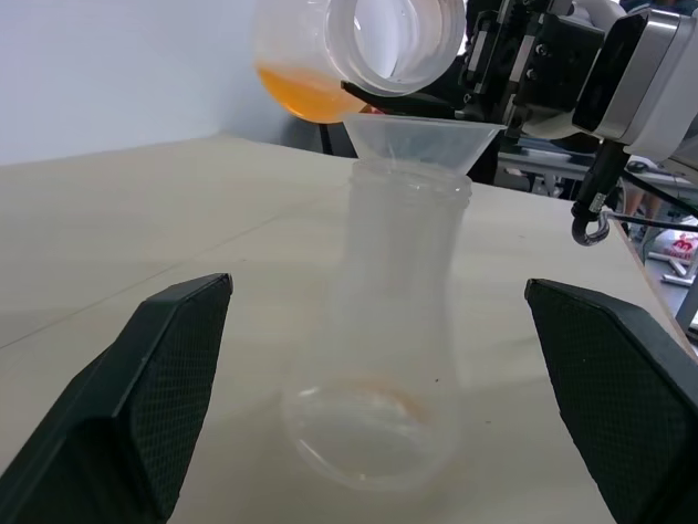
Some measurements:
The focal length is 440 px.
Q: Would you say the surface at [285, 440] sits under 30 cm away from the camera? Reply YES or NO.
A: YES.
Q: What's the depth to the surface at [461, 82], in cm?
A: 19.5 cm.
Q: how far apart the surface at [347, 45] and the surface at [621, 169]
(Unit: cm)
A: 13.0 cm.
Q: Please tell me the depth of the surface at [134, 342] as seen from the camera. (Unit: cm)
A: 6.5 cm.
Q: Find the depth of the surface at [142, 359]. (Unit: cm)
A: 6.2 cm.
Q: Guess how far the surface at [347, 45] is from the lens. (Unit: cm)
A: 17.2 cm.
